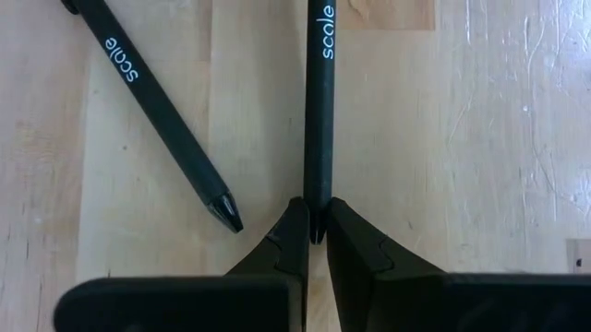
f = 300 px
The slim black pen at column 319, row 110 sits 4 centimeters from the gripper's fingertips.
